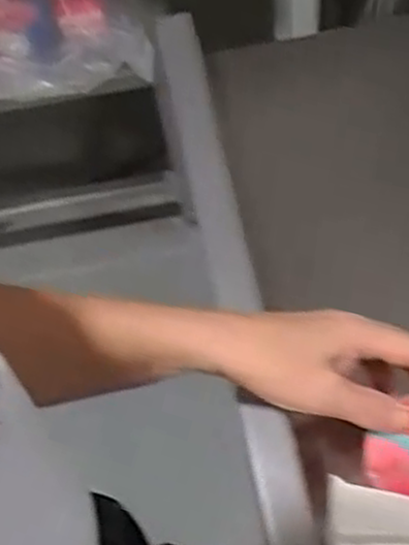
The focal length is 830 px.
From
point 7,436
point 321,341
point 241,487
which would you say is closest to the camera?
point 7,436

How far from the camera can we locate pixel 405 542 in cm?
41.6

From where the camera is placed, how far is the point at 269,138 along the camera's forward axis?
2.528ft

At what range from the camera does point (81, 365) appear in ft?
1.64

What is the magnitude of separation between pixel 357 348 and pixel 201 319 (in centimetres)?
9.1

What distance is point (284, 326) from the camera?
0.47 metres

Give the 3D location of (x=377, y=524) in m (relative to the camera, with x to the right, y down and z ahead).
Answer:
(0.092, 0.134, 0.426)

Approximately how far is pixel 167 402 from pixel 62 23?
2.442 ft

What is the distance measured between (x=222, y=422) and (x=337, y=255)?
0.24 metres

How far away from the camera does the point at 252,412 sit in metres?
0.54

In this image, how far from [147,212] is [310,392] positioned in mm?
1291

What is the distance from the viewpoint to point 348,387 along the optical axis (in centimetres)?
45.9

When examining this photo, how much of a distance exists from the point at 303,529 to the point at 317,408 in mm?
85

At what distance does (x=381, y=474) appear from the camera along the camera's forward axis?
1.527 ft

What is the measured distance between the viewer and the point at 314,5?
1463 mm

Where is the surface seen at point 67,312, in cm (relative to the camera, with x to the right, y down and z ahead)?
(-7.9, 2.4, 48.6)

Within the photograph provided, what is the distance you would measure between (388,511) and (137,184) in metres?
1.30

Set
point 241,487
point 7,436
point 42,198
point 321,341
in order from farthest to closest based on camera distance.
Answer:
point 42,198
point 241,487
point 321,341
point 7,436

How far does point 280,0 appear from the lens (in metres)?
1.50

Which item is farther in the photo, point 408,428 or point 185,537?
point 185,537

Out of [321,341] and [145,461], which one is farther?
[145,461]

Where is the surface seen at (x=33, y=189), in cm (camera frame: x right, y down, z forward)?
(-35.6, -16.9, 179.5)

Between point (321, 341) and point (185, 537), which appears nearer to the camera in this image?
point (321, 341)
